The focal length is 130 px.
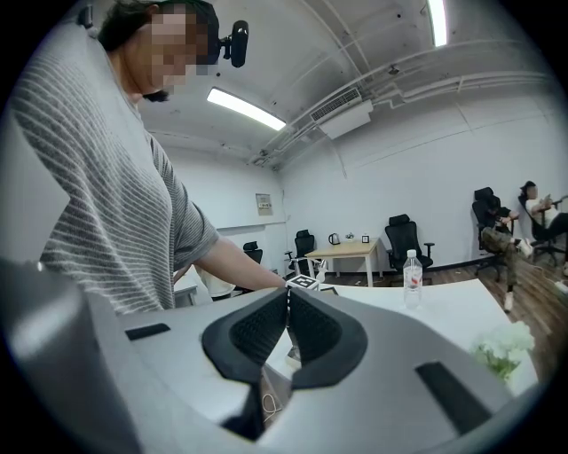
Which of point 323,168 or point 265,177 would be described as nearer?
point 323,168

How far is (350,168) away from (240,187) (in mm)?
2347

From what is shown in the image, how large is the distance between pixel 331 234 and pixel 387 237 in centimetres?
105.9

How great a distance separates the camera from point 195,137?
6.117 ft

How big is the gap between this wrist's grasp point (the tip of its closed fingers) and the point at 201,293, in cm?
238.0

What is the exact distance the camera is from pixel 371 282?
1556 mm

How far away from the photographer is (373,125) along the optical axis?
1.972 m

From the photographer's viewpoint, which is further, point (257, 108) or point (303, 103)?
point (303, 103)

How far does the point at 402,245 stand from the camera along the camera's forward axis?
1721 millimetres

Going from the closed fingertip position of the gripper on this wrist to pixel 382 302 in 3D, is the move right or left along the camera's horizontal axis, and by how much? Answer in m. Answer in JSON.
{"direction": "right", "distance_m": 0.440}

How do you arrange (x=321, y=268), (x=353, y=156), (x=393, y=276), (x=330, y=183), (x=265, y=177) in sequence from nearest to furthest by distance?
(x=321, y=268)
(x=393, y=276)
(x=353, y=156)
(x=330, y=183)
(x=265, y=177)

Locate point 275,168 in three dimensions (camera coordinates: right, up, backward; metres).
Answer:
(-0.291, 1.612, -3.714)

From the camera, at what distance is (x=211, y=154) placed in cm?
241.6

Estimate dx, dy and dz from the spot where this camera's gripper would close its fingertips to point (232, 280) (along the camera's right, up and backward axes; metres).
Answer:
(-0.130, -0.093, -0.214)

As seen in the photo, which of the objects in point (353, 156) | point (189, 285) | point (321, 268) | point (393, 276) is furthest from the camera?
point (353, 156)

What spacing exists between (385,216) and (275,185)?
9.013 ft

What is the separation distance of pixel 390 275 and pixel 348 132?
297.0 centimetres

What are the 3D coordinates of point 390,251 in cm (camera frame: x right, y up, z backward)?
(149.5, -38.6, -162.2)

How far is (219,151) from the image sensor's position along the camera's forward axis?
2.305 meters

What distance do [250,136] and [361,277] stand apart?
145.01 inches

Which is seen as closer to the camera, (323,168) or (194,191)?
(194,191)

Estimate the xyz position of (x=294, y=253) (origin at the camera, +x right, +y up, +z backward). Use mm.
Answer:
(230, -770, -3537)

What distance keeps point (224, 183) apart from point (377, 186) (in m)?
2.980

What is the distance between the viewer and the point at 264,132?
251.2 cm

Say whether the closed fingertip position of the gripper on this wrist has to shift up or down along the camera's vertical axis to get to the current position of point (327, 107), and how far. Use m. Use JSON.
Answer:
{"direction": "up", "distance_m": 1.954}

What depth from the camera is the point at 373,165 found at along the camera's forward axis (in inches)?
83.58

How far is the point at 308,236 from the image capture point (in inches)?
120.32
